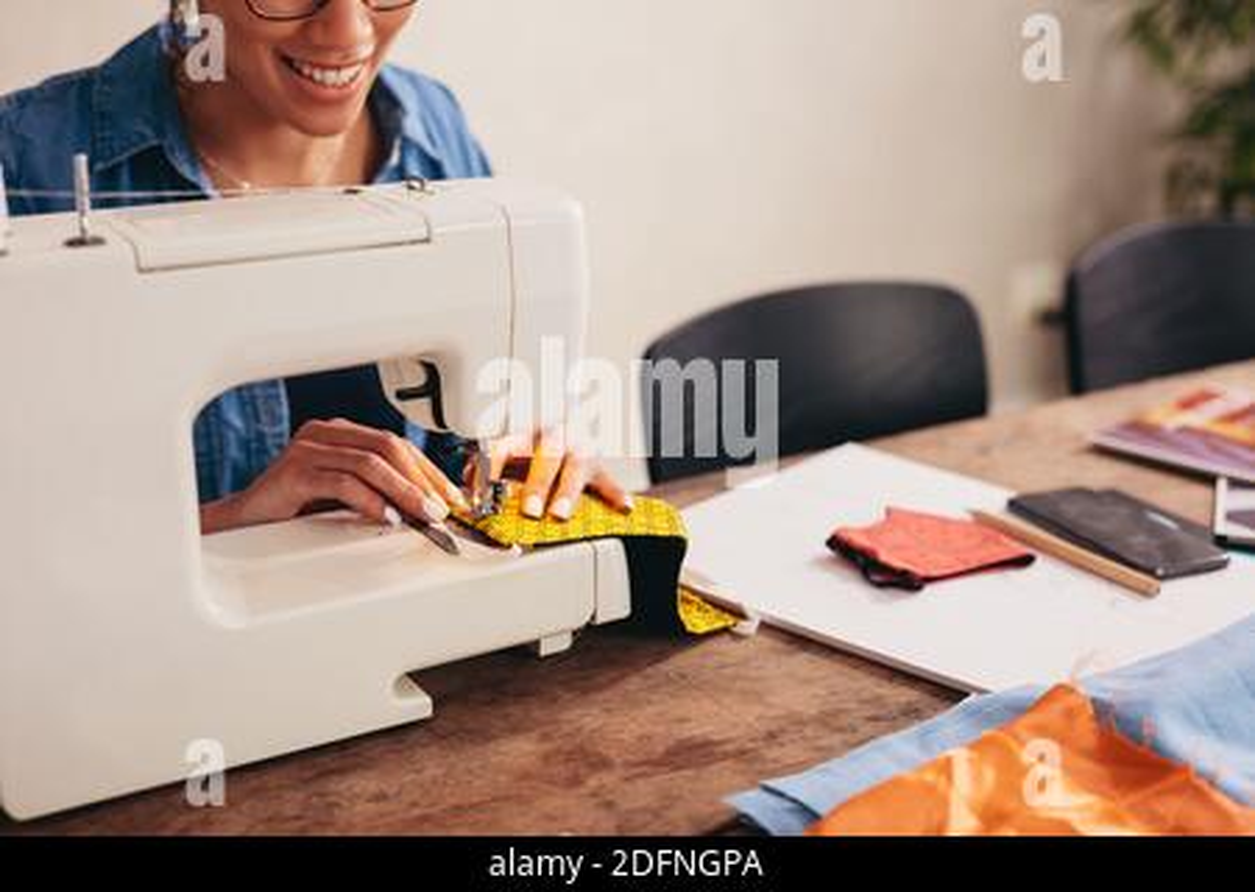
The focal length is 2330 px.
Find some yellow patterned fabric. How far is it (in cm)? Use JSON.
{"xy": [634, 539], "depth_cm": 130.2}
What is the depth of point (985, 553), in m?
1.417
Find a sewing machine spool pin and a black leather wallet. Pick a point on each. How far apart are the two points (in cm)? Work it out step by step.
Sewing machine spool pin: pixel (85, 207), depth ≈ 117.3 cm
Black leather wallet: pixel (1125, 531), depth ≈ 144.7 cm
Difference across the image ≈ 60.6 cm
Depth difference = 144.7 - 117.3 = 27.4 cm
Total distance = sqrt(difference across the image^2 + depth difference^2) = sqrt(60.6^2 + 27.4^2) = 66.5 cm
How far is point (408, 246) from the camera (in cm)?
121.0
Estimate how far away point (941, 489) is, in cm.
154.8
